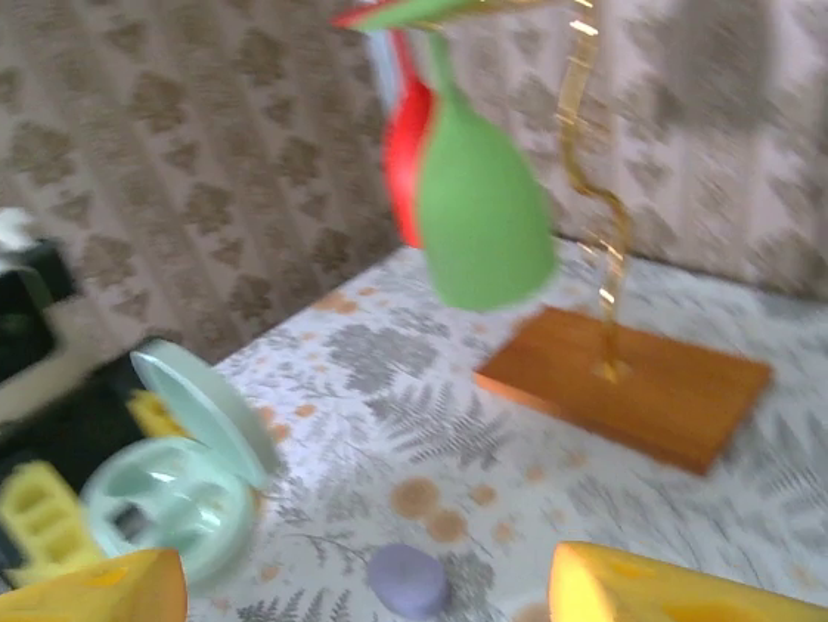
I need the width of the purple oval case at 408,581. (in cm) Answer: Best guess: 6.1 centimetres.
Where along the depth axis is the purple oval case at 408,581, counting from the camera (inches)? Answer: 15.3 inches.
